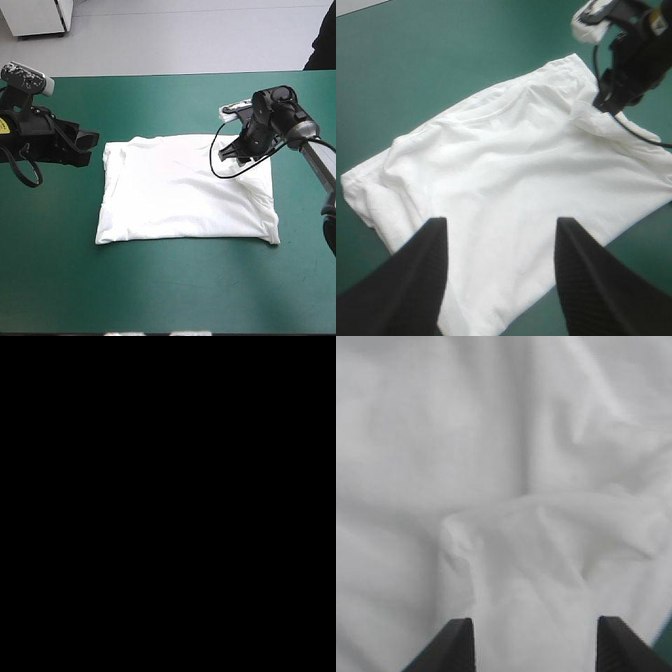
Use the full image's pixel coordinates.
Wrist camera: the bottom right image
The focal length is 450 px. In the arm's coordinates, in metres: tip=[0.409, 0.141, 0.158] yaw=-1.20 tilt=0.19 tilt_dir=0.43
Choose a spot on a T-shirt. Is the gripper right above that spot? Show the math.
T-shirt: pixel (535, 544)
Spot straight below the gripper: (530, 574)
Gap right in the image ~ 0.002 m
Gap up in the image ~ 0.014 m
Image right, in the arm's axes = (cos(yaw), sin(yaw)) = (cos(-1.20), sin(-1.20)) = (0.362, -0.932)
Image up, in the arm's axes = (-sin(yaw), cos(yaw)) = (0.932, 0.362)
Move = gap right * image right + gap up * image up = 0.002 * (0.362, -0.932) + 0.014 * (0.932, 0.362) = (0.014, 0.003) m
New position = tip + move = (0.409, 0.141) + (0.014, 0.003) = (0.423, 0.144) m
Distance to move = sqrt(0.014**2 + 0.003**2) = 0.014 m
Lined up (within 0.02 m)? 0.014 < 0.02, so yes
